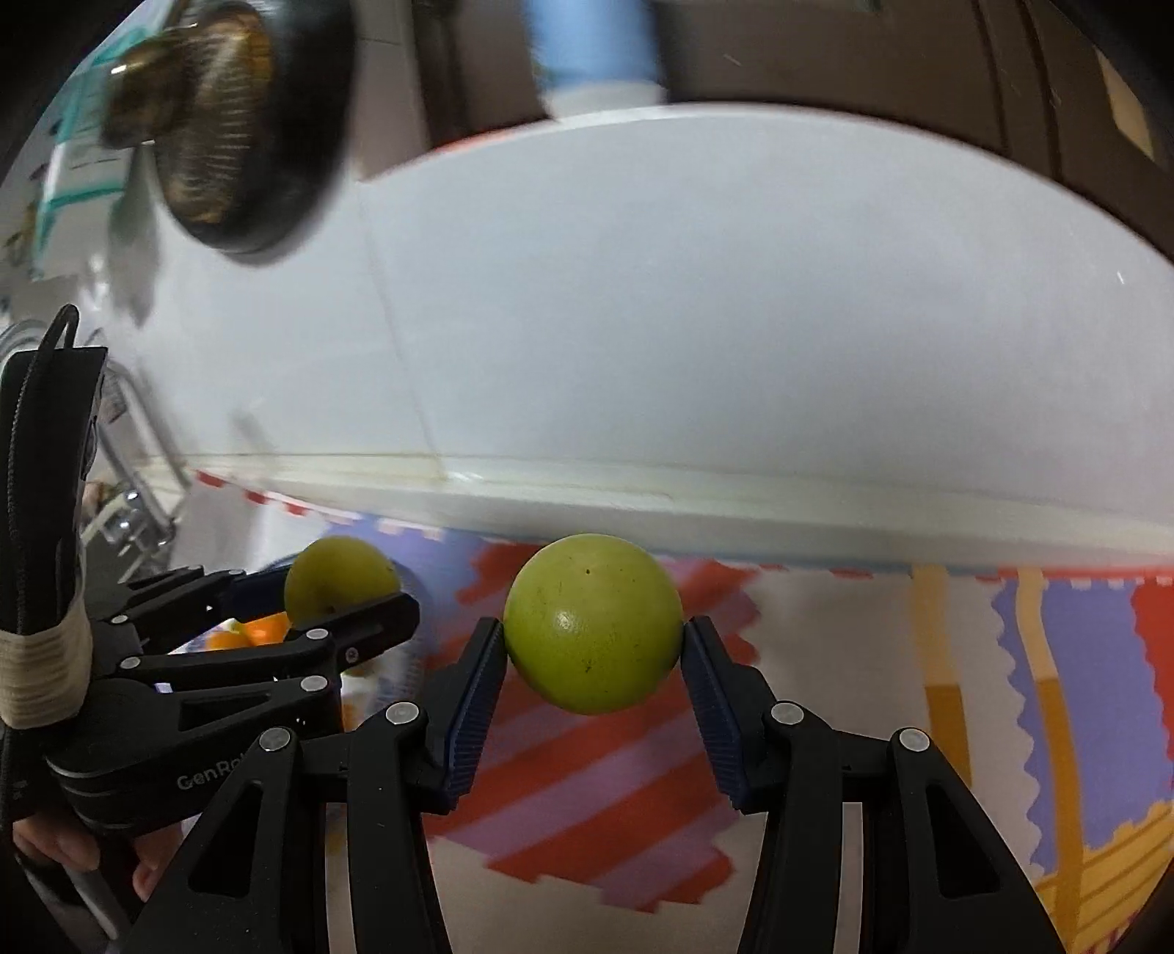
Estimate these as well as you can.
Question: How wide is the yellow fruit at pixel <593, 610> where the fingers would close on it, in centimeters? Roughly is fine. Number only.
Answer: 5

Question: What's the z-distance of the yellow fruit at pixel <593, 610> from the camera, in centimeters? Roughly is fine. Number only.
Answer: 10

